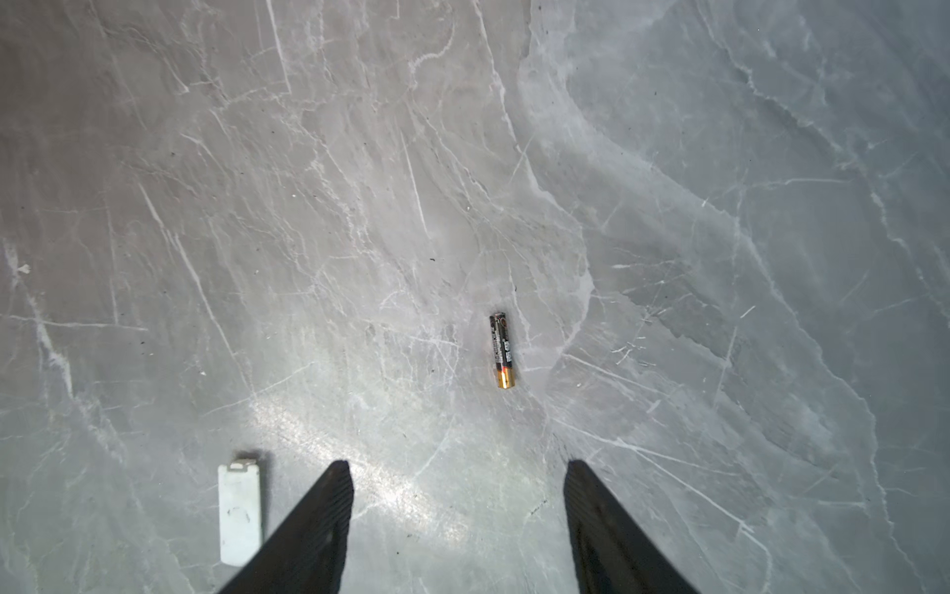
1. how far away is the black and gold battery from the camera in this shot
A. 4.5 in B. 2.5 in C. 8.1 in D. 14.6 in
C
